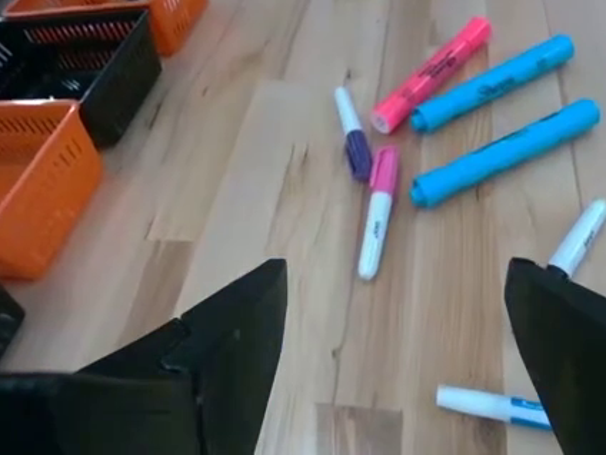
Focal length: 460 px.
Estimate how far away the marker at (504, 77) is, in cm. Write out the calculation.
Physical size ≈ 12.2 cm
Edge pixels: (411, 125), (572, 44)
Apparent size = √((572 - 411)² + (125 - 44)²) = 180 px
Distance from the camera = focal length · physical size / apparent size = 460 · 12.2 / 180 = 31.2 cm
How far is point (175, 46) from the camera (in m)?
0.407
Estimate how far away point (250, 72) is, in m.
0.376
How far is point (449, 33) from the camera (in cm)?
36.0
